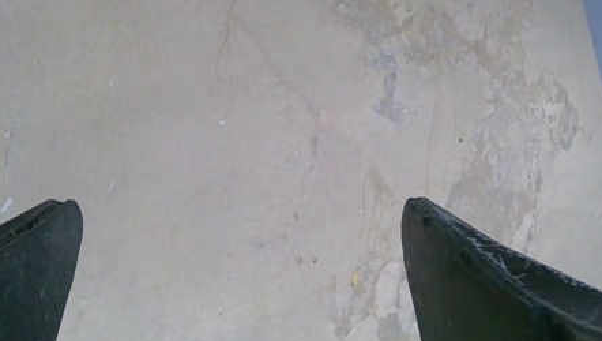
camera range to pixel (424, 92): 49.5 cm
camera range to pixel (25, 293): 11.4 cm
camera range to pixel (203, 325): 35.9 cm
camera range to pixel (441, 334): 12.2 cm
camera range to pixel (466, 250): 10.8 cm
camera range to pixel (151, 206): 34.2 cm
